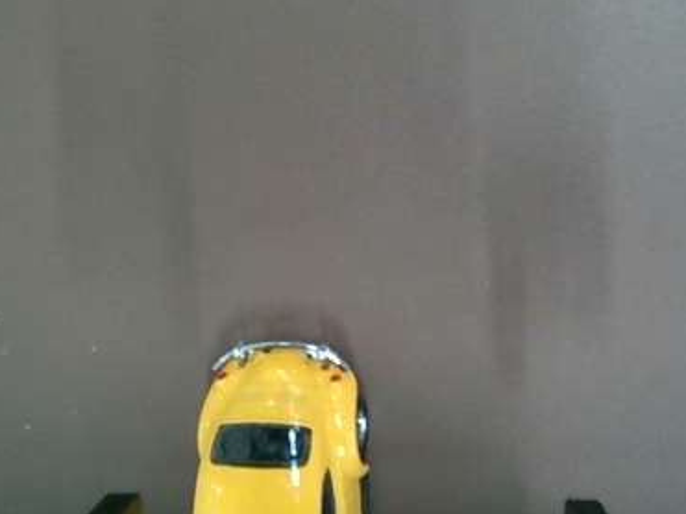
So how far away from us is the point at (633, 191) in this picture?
around 190 mm
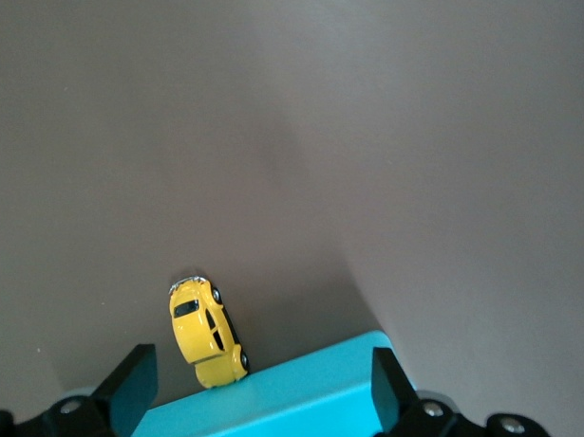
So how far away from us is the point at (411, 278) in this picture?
around 330 mm
